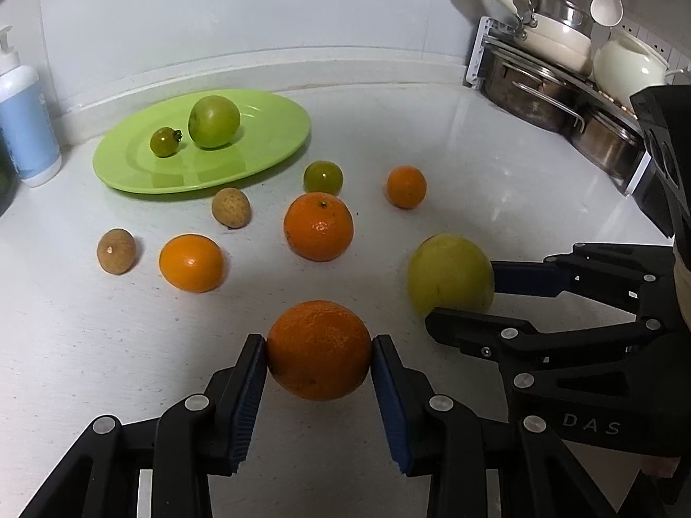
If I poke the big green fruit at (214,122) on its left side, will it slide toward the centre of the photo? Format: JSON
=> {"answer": "yes"}
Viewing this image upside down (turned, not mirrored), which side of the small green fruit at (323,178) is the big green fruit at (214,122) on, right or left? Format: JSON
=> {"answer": "right"}
